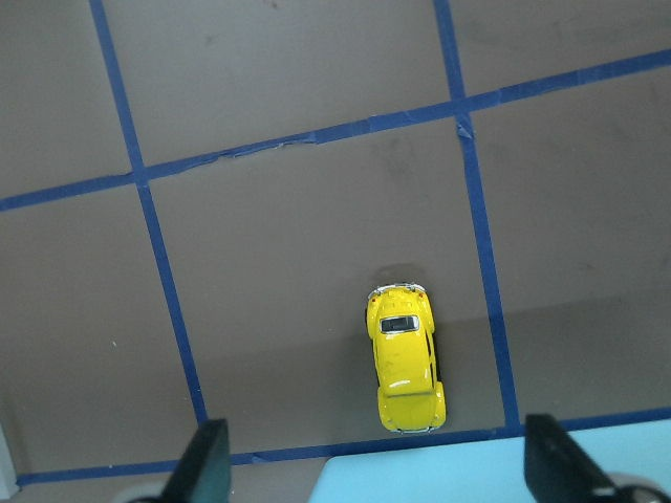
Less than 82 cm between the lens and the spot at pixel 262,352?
Yes
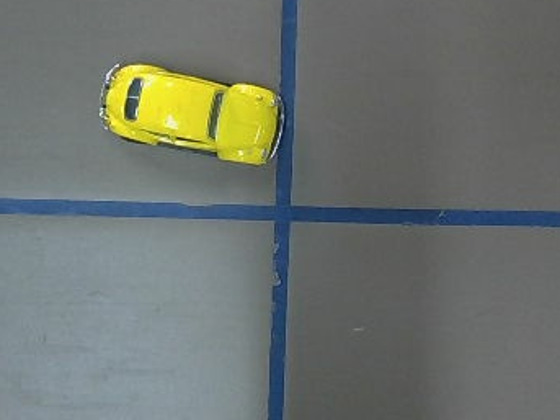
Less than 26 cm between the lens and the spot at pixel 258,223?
No
